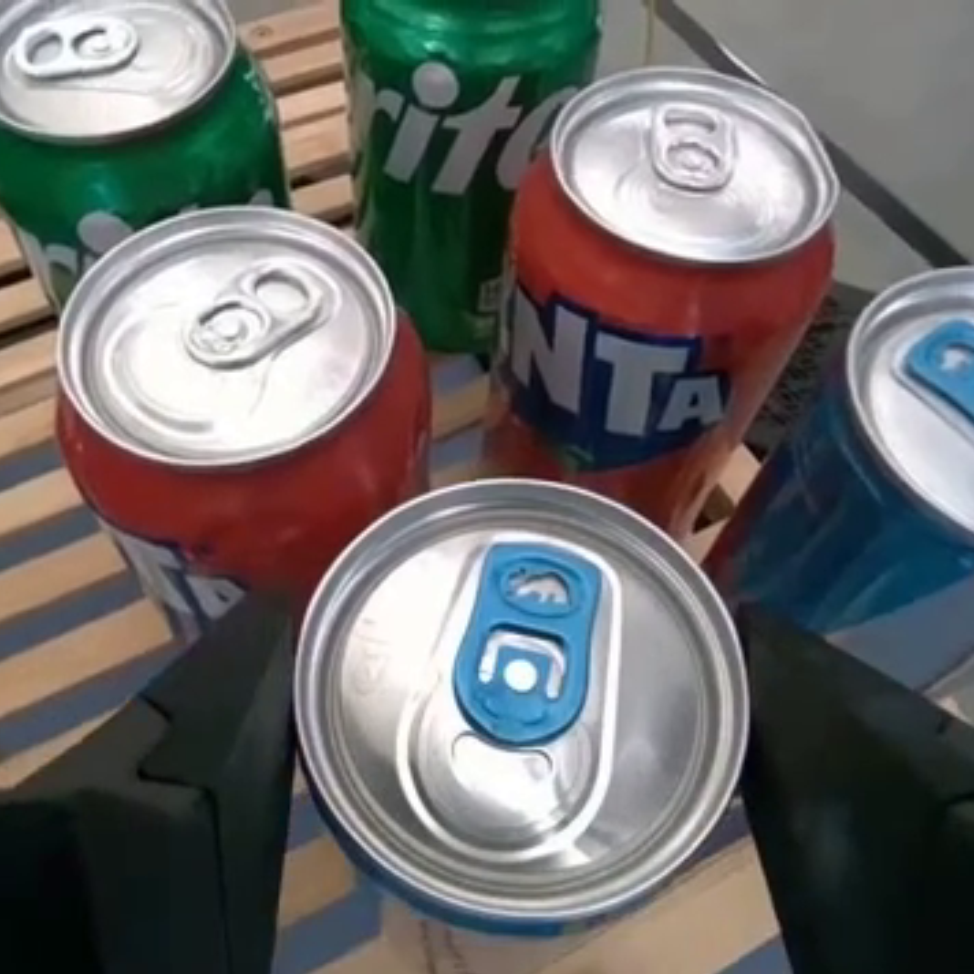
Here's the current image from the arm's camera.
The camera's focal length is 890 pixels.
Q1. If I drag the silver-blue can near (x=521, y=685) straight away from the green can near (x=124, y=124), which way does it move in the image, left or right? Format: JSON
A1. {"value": "right"}

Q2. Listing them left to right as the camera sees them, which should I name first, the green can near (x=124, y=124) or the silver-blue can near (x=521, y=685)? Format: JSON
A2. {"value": "the green can"}

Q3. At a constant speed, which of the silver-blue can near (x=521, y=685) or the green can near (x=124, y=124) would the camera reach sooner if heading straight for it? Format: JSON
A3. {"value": "the silver-blue can"}

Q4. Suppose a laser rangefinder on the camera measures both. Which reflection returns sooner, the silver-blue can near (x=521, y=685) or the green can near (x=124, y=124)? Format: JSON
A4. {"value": "the silver-blue can"}

